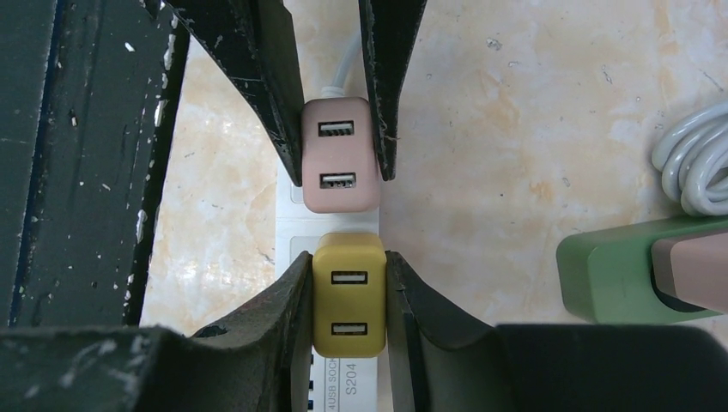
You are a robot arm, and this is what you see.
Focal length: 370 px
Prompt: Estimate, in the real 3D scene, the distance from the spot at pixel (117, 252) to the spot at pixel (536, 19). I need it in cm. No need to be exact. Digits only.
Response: 27

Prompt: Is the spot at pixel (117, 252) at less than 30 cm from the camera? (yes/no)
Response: yes

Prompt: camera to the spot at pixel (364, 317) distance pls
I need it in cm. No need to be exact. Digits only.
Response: 13

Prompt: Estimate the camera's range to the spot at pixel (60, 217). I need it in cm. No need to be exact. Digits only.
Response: 21

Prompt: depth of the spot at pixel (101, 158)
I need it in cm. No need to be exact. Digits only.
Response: 20

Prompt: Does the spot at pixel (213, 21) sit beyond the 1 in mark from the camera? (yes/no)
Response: yes

